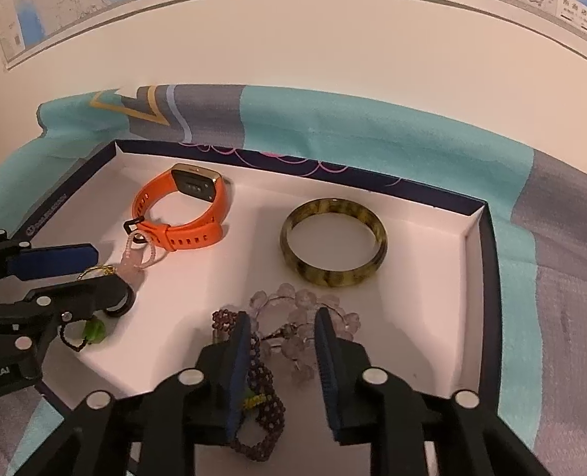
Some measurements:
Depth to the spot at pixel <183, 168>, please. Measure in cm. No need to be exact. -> Approx. 20cm
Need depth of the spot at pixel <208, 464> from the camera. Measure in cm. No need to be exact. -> Approx. 10cm
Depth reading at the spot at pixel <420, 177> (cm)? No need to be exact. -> Approx. 23cm
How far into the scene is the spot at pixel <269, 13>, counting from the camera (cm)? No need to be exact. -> Approx. 20cm
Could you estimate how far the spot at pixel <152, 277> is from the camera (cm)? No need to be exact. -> Approx. 17cm
